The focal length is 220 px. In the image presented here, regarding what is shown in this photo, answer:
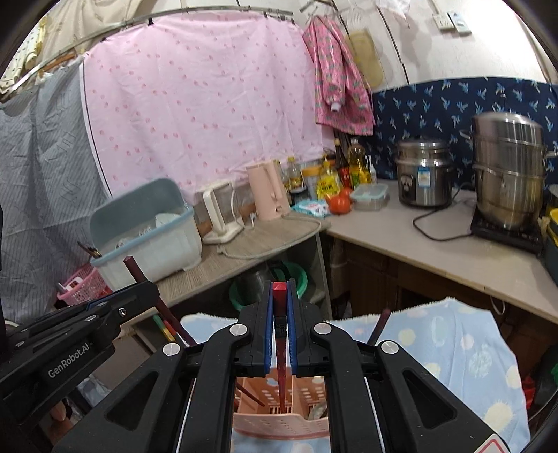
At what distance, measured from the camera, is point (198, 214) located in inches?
36.04

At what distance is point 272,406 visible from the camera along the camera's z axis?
0.264 meters

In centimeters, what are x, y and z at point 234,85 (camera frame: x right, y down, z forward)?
(-21.6, -70.3, 82.6)

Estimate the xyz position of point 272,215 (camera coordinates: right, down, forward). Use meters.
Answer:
(-0.036, -0.082, 0.935)

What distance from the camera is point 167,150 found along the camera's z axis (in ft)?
2.451

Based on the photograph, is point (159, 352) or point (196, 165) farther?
point (196, 165)

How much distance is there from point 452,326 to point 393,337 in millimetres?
126

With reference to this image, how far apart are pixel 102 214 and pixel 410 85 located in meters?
1.418

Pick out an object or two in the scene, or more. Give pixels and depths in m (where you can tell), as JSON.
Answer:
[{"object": "red chopstick", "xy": [279, 296], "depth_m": 0.109}, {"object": "blue spotted cloth", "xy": [453, 342]}]

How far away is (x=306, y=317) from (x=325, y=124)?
3.655 ft

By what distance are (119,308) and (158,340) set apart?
2.310ft

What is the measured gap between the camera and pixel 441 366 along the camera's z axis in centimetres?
23.5

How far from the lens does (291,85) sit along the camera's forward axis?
0.988 m

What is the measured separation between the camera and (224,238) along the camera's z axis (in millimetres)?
816

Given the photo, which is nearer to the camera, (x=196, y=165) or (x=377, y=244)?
(x=377, y=244)

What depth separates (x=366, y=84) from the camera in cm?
88.8

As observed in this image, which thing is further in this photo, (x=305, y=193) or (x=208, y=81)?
(x=305, y=193)

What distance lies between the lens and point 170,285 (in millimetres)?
627
